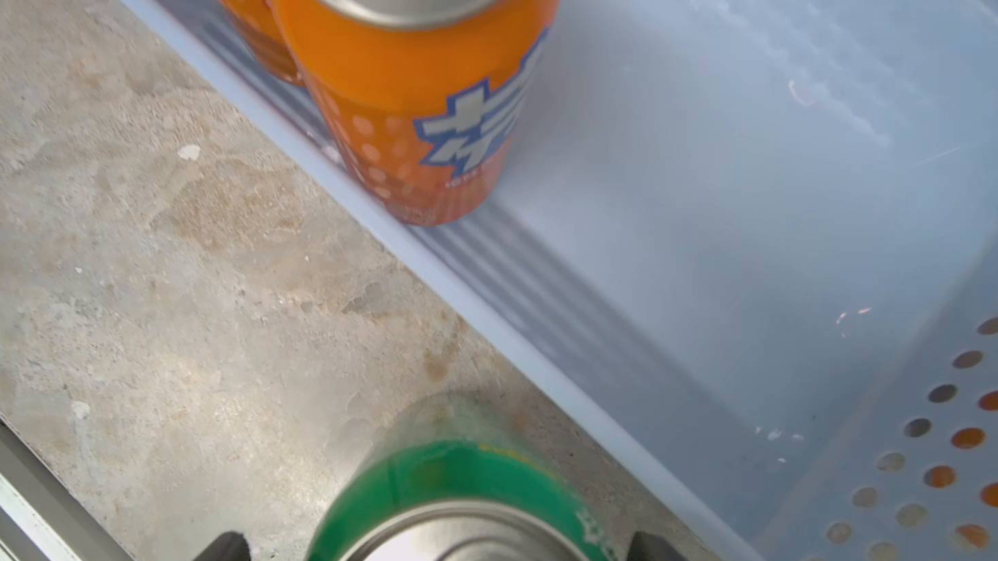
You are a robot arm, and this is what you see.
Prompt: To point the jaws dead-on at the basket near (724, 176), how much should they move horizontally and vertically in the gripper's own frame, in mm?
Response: Jog 119 millimeters right and 42 millimeters up.

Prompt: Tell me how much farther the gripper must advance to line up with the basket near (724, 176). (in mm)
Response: Roughly 131 millimeters ahead of the tips.

